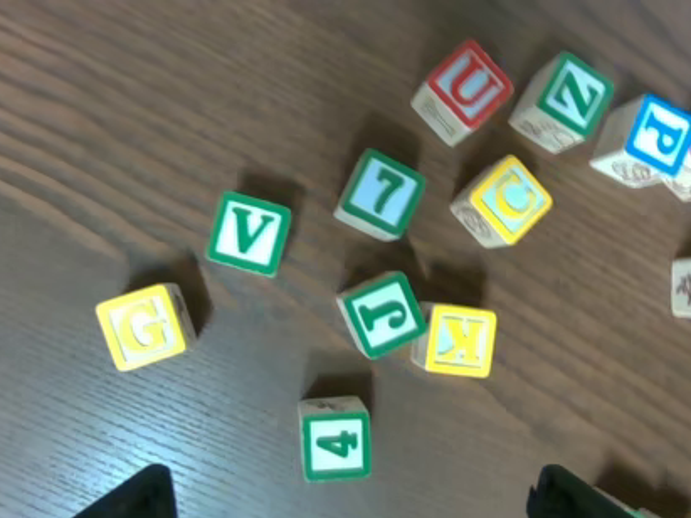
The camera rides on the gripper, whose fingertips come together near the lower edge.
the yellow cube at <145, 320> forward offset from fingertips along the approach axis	0.13 m
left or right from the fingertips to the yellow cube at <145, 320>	left
